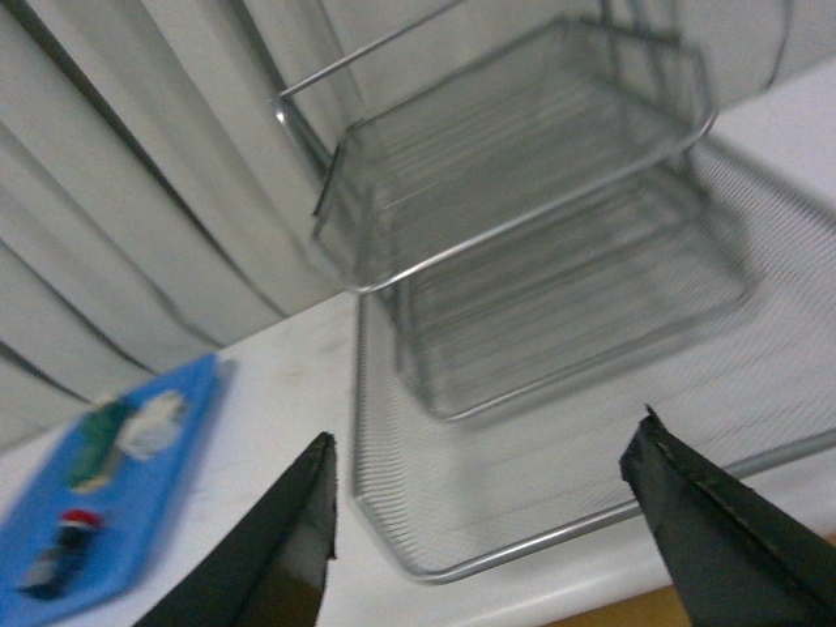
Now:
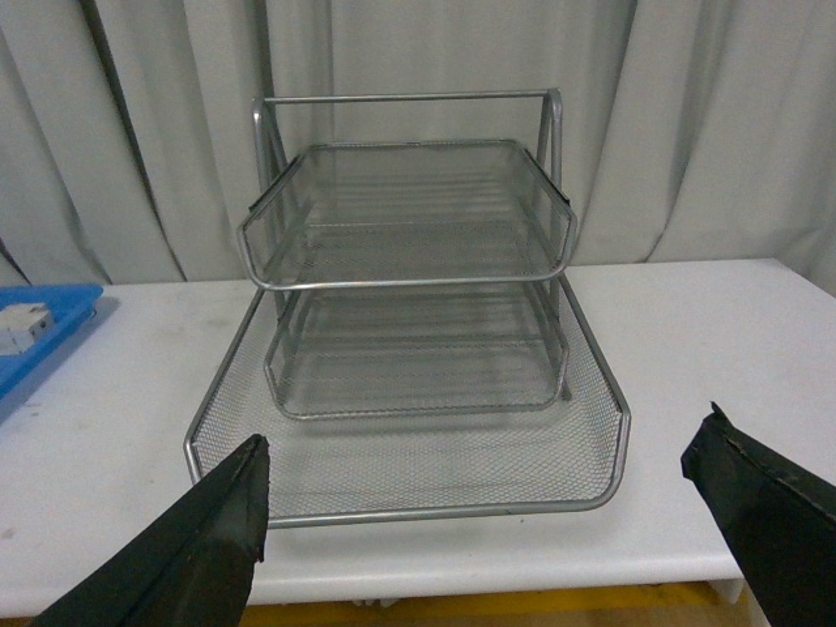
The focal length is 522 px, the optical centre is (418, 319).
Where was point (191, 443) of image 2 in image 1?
[356, 497]
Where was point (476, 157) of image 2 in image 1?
[526, 55]
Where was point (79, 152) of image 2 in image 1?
[141, 236]
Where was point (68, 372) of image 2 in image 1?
[218, 448]
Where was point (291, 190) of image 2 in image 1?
[347, 180]
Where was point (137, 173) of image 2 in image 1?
[199, 232]
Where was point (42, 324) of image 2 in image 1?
[181, 409]
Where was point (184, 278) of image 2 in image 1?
[284, 316]
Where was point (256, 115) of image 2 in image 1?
[280, 116]
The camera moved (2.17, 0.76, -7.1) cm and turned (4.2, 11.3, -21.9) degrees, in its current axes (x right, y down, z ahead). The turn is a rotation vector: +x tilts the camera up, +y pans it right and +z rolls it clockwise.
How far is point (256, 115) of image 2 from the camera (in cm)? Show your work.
In image 1: (280, 116)
Lens distortion: small
Without the rotation = (280, 116) rotated by (-4.2, -11.3, 21.9) degrees = (255, 91)
Disparity in y = 91 - 115 = -24 px
Pixels from centre = 91 - 319 = -228 px
Depth = (focal length * move down - pixels from centre * move ahead) / disparity = (522 * 0.76 - (-228) * (-7.1)) / (-24) = (396.72 - 1618.8) / (-24) = -1222.08 / (-24) = 50.9 cm
